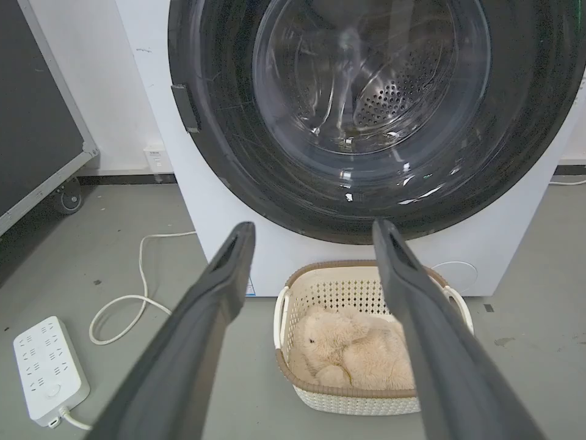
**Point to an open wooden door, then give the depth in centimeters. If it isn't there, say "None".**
None

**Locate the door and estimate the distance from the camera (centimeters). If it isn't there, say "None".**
<226, 140>, 42.7 centimeters

